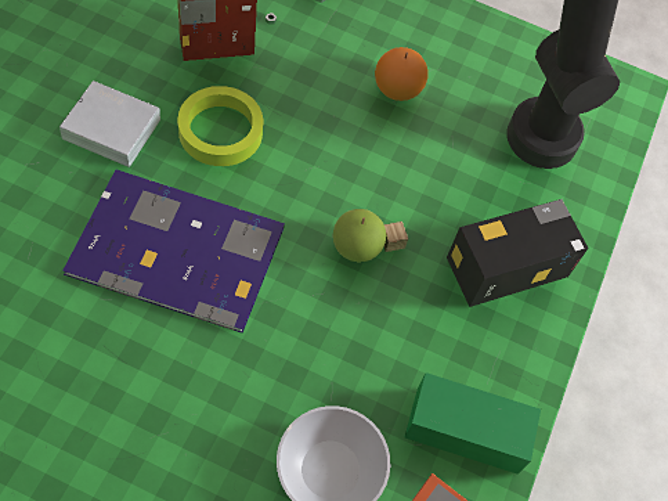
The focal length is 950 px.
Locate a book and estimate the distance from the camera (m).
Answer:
(176, 251), 1.058 m

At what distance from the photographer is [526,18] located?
2168mm

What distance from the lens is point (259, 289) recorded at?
1.056 meters

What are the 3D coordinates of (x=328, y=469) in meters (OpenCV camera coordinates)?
(-0.006, 0.222, 0.965)

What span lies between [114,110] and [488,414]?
0.555m

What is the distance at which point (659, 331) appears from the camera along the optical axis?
181.4 centimetres

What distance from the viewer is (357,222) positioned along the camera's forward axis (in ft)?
3.436

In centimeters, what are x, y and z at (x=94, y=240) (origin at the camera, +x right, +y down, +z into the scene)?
(-26.4, -1.2, 105.4)

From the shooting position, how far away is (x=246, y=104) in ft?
3.762

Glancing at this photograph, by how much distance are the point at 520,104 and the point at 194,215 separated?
0.429 meters

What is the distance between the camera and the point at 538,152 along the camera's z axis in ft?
3.769

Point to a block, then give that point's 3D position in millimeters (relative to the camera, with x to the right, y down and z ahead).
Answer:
(473,424), at (141, 175, 957)

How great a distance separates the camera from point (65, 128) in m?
1.101

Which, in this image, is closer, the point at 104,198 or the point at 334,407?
the point at 334,407

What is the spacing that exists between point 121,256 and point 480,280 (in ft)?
1.293

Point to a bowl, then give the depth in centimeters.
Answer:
(334, 462), 96.9 centimeters

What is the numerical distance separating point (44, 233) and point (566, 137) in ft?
2.058

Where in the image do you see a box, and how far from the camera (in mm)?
(516, 252), 1030 mm

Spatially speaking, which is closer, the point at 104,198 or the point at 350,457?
the point at 350,457

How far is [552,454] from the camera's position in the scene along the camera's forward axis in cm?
167.5
